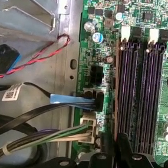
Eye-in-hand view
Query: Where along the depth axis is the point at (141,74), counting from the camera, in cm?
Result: About 18.4 centimeters from the camera.
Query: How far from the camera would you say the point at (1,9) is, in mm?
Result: Around 88 millimeters.
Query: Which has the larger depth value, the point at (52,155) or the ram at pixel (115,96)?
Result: The farther one is the point at (52,155).
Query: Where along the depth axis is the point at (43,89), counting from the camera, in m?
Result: That's 0.191 meters.
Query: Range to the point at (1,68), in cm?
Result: About 16.5 centimeters from the camera.
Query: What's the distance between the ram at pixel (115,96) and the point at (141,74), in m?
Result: roughly 0.027 meters
